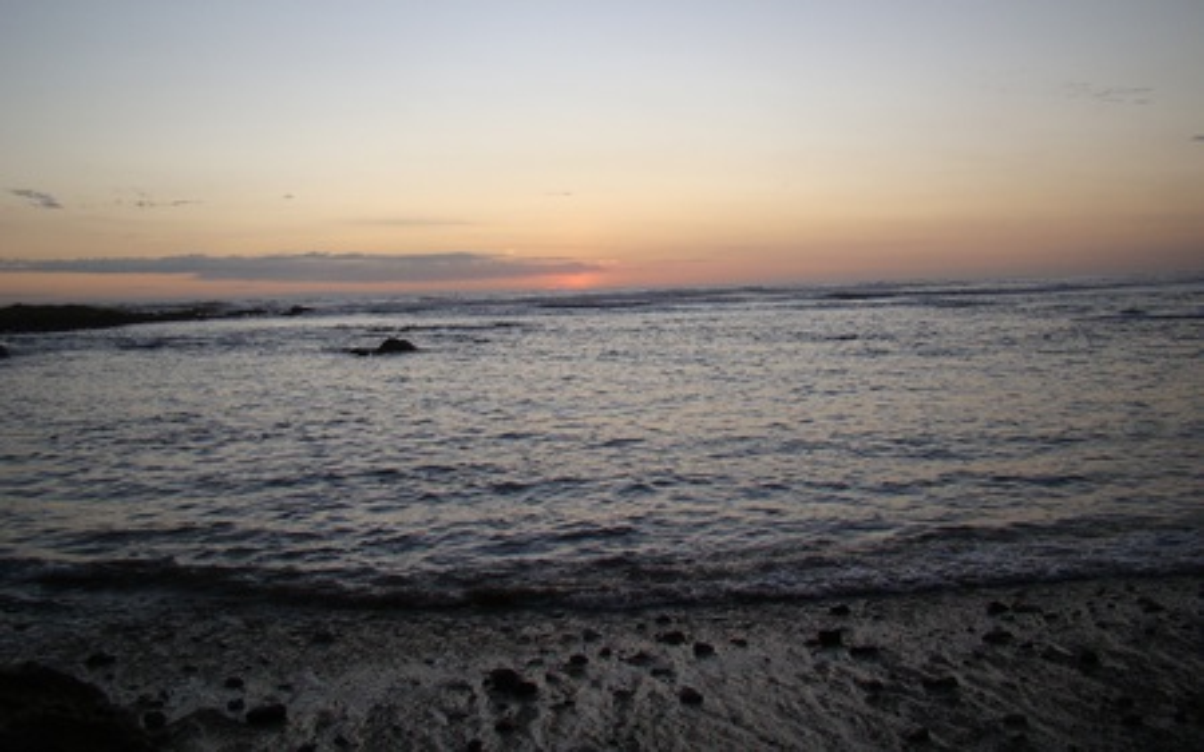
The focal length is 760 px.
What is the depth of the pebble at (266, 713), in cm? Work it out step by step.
Endpoints: (245, 718), (287, 712)
True size ≈ 32.3 cm
Size in the image = √((287 - 245)² + (718 - 712)²) = 42 px
Depth = focal length · true size / size in the image = 760 · 32.3 / 42 = 584.5 cm
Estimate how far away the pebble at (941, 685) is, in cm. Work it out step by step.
Endpoints: (923, 686), (958, 683)
True size ≈ 28.9 cm
Size in the image = √((958 - 923)² + (686 - 683)²) = 35 px
Depth = focal length · true size / size in the image = 760 · 28.9 / 35 = 627.5 cm
